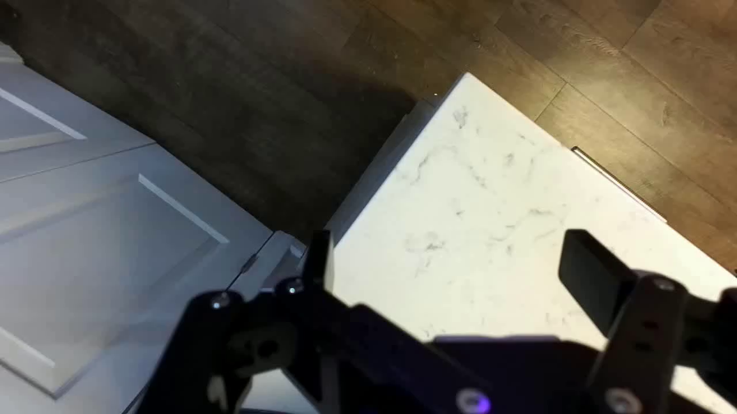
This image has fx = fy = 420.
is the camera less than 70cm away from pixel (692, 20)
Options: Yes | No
No
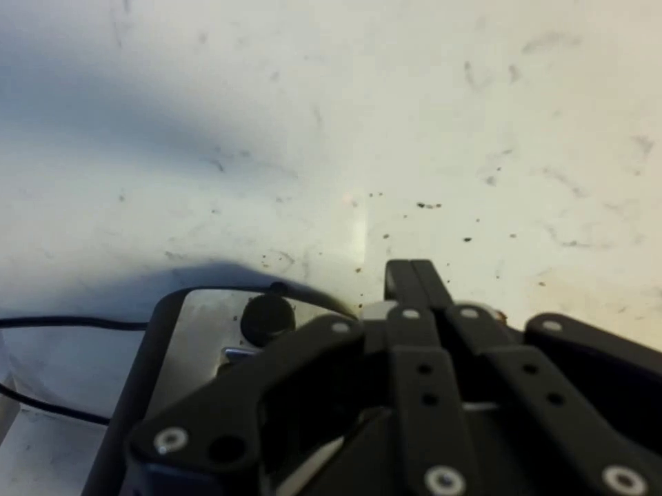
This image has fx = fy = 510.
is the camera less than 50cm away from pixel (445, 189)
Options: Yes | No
Yes
